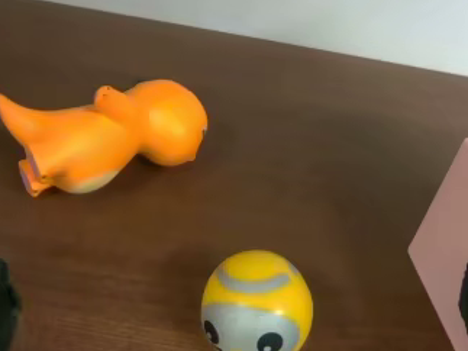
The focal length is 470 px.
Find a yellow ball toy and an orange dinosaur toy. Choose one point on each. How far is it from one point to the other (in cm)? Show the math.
Yellow ball toy: pixel (257, 309), depth ≈ 22.5 cm
Orange dinosaur toy: pixel (105, 135), depth ≈ 31.7 cm
Gap in the image plane ≈ 12.8 cm
Depth gap = 31.7 - 22.5 = 9.2 cm
Total distance = sqrt(gap in the image plane^2 + depth gap^2) = sqrt(12.8^2 + 9.2^2) = 15.8 cm
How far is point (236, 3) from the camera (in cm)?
61.0
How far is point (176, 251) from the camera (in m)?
0.307
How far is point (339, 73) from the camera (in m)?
0.576
